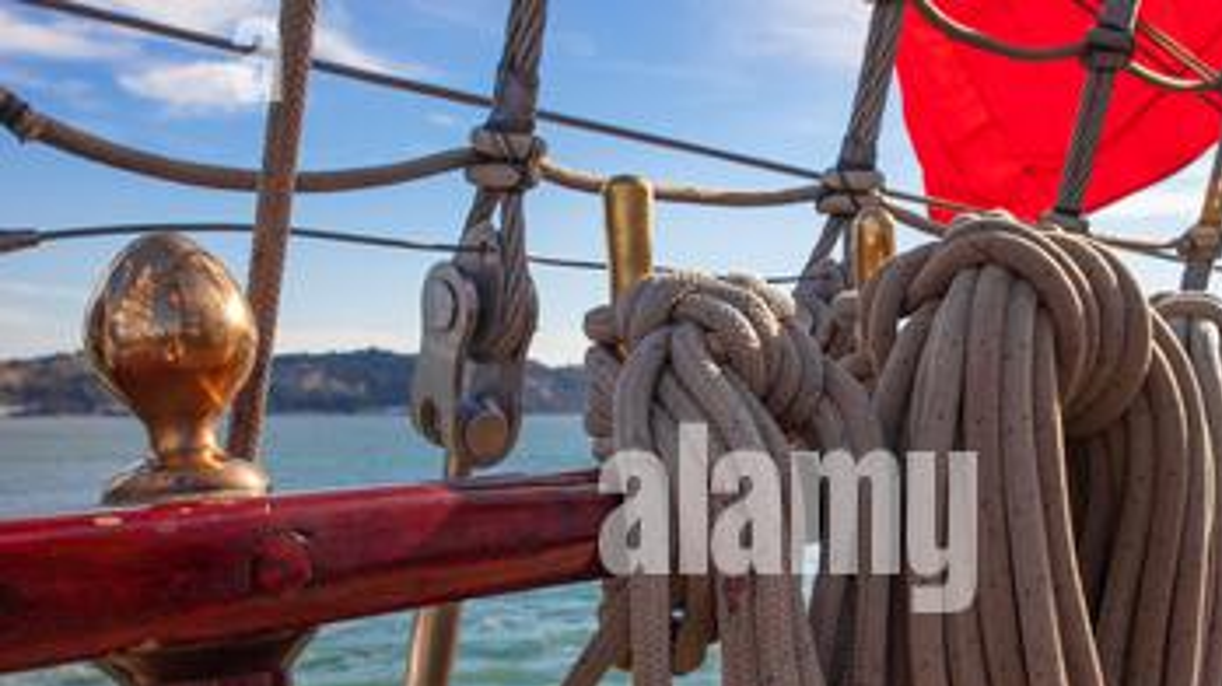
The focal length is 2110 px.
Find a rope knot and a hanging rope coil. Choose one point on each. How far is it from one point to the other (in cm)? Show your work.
Rope knot: pixel (733, 337), depth ≈ 165.8 cm
Hanging rope coil: pixel (768, 670), depth ≈ 162.9 cm
Gap across the image ≈ 26.1 cm
Depth gap = 165.8 - 162.9 = 2.9 cm
Straight-line distance = √(gap across the image² + depth gap²) = √(26.1² + 2.9²) = 26.3 cm
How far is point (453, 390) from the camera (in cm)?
235.6
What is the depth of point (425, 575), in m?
1.49
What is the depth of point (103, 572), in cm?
135.7
